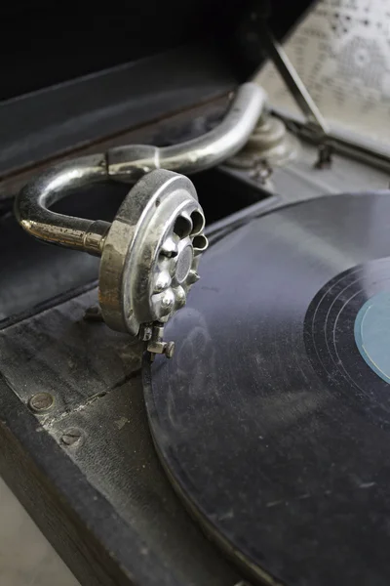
A grasp on the curved metal tube located at (130, 173) requires a jaw opening of about 1.9 cm.
